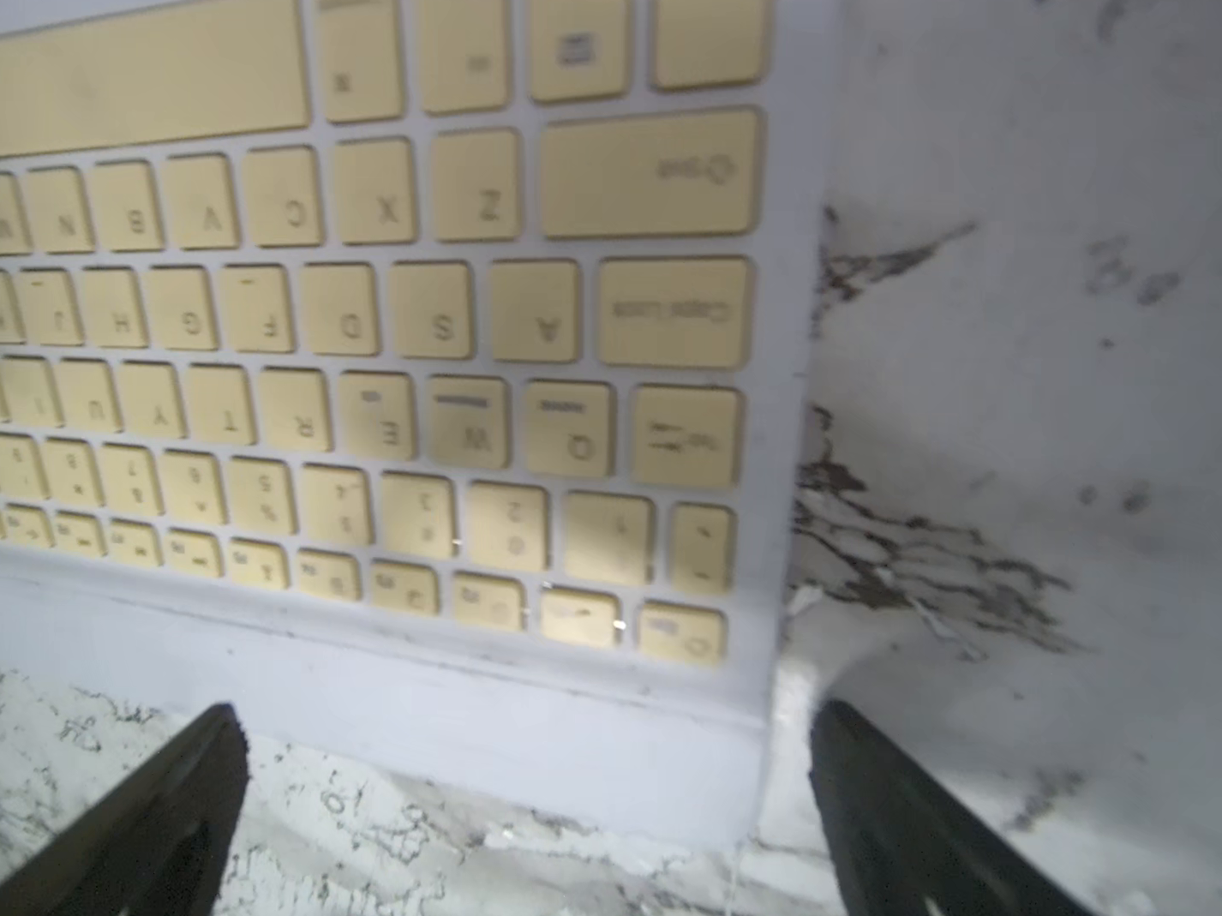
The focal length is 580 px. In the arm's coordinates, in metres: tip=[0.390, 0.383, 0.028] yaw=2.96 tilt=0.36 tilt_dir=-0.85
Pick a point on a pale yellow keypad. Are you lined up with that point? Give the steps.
Pale yellow keypad: at (505, 510)
Going straight down, the gripper lands at: (556, 690)
Error right in the image ~ -0.009 m
Error up in the image ~ 0.033 m
Image right, in the arm's axes = (cos(yaw), sin(yaw)) = (cos(2.96), sin(2.96)) = (-0.984, 0.181)
Image up, in the arm's axes = (-sin(yaw), cos(yaw)) = (-0.181, -0.984)
Move = error right * image right + error up * image up = -0.009 * (-0.984, 0.181) + 0.033 * (-0.181, -0.984) = (0.003, -0.034) m
New position = tip + move = (0.390, 0.383) + (0.003, -0.034) = (0.393, 0.349) m
Distance to move = sqrt(0.003**2 + (-0.034)**2) = 0.034 m
Lined up (within 0.02 m)? 0.034 >= 0.02, so no
